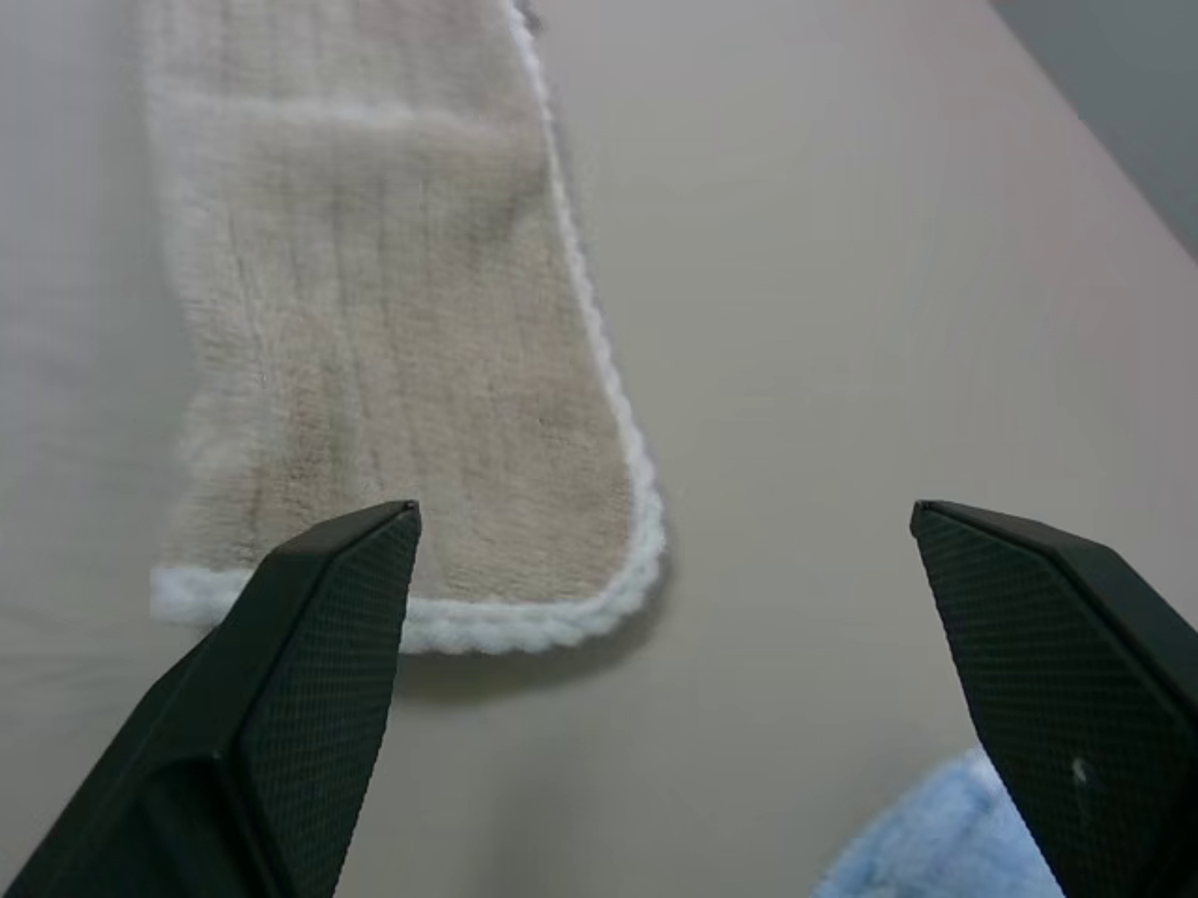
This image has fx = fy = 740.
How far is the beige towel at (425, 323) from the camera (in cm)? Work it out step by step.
Physical size ≈ 10.2 cm
Edge pixels: (191, 328), (599, 321)
Size in pixels = sqrt((599 - 191)^2 + (328 - 321)^2) = 408 px
Depth = focal length * physical size / size in pixels = 740 * 10.2 / 408 = 18.5 cm
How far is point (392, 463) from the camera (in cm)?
16.1
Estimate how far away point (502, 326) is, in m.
0.192
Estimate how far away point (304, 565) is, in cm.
7.3
